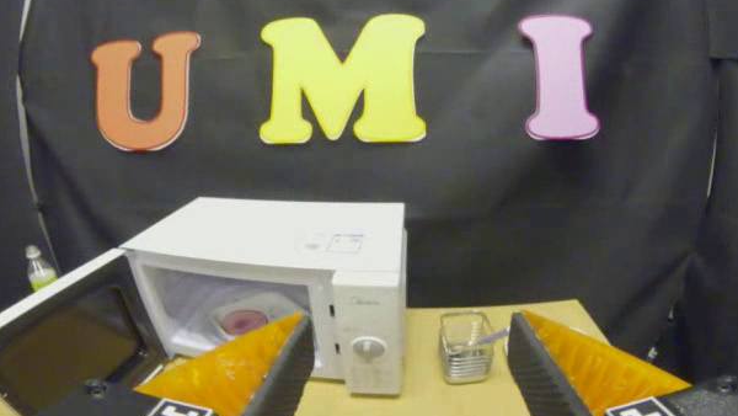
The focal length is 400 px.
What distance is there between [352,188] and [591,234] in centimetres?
57.7

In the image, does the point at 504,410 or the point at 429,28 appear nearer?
the point at 504,410

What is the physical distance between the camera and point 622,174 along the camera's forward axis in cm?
77.5

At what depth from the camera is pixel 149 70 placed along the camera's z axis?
733 mm

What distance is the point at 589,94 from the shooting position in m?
0.715

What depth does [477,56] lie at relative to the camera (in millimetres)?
731

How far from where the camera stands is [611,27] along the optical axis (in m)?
0.651

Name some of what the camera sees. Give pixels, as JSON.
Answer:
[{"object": "white microwave", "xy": [294, 227]}, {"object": "wire basket", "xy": [466, 346]}]

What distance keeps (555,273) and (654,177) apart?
1.198 feet

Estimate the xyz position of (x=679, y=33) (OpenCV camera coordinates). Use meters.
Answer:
(0.729, -0.443, 0.615)

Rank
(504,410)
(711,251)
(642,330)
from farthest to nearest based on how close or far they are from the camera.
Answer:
(642,330)
(711,251)
(504,410)

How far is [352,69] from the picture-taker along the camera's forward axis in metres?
0.759

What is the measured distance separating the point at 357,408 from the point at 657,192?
2.798ft

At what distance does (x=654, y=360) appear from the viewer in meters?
0.832

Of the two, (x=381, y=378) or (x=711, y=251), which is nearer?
(x=381, y=378)

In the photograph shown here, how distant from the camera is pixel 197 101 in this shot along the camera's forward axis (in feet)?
2.550

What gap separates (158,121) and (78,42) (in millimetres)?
317

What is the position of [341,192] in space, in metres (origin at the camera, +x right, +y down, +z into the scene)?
(-0.060, -0.037, 0.842)
